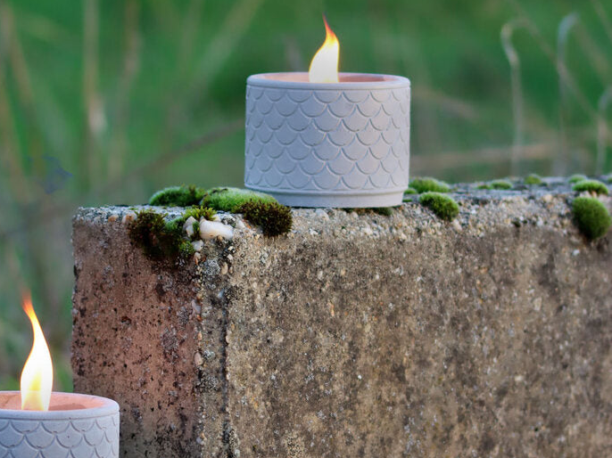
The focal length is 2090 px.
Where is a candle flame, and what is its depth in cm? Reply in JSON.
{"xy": [37, 368], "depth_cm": 130.0}
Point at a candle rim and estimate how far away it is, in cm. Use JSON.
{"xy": [16, 410], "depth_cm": 126.7}
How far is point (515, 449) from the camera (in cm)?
147.3
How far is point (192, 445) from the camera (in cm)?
129.9
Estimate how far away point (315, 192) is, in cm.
136.2
